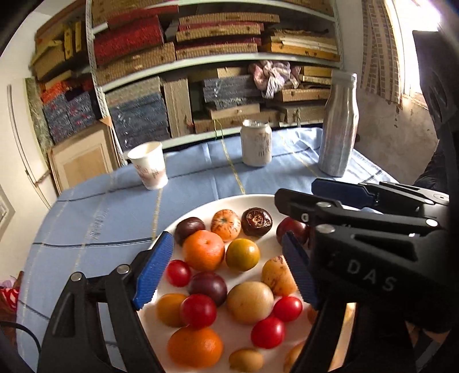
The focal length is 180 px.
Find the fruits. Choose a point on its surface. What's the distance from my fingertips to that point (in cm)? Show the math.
Where the fingertips would meet: pixel (226, 235), depth ≈ 13.1 cm
Fruits: pixel (242, 254), depth ≈ 16.8 cm
Forward = object depth − fingertip depth = 16.8 − 13.1 = 3.7 cm
Right of the fingertips ≈ 1.6 cm
Down from the fingertips ≈ 3.0 cm
Total distance = √(forward² + right² + down²) = √(3.7² + 1.6² + 3.0²) = 5.0 cm
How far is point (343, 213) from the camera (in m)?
0.07
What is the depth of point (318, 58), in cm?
93.7
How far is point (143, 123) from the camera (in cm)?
103.1
